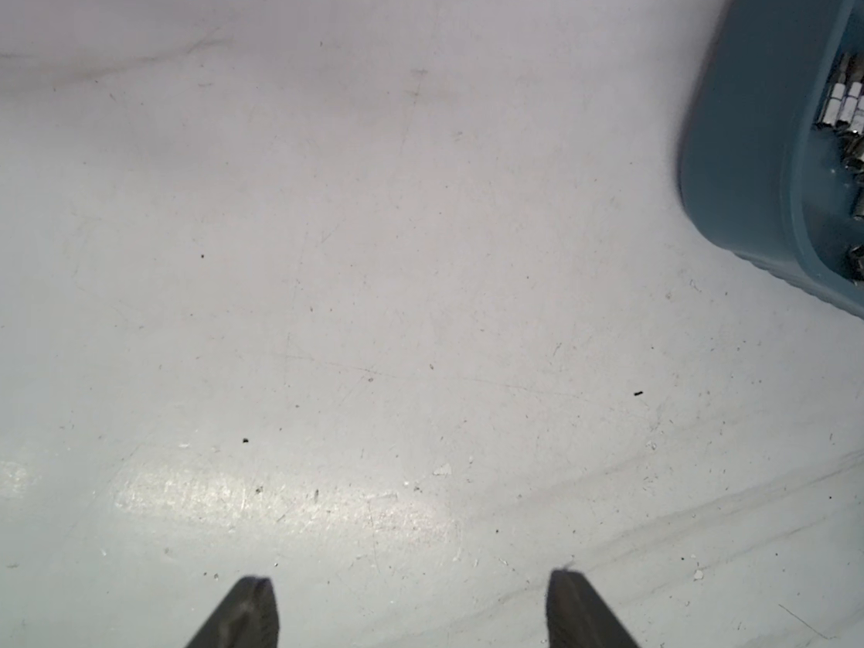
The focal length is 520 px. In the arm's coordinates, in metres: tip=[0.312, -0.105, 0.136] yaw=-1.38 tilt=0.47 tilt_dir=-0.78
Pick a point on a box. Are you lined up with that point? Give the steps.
Box: pixel (752, 155)
Spot straight below the gripper: (264, 371)
Gap right in the picture ≈ 0.191 m
Gap up in the picture ≈ 0.077 m
Picture right, in the arm's axes = (cos(yaw), sin(yaw)) = (cos(-1.38), sin(-1.38)) = (0.190, -0.982)
Picture up, in the arm's axes = (-sin(yaw), cos(yaw)) = (0.982, 0.190)
Move = gap right × picture right + gap up × picture up = 0.191 × (0.190, -0.982) + 0.077 × (0.982, 0.190) = (0.112, -0.173) m
Target = tip + move = (0.312, -0.105) + (0.112, -0.173) = (0.424, -0.278) m
Distance to move = √(0.112² + (-0.173)²) = 0.206 m
Lined up (within 0.02 m)? 0.206 ≥ 0.02, so no
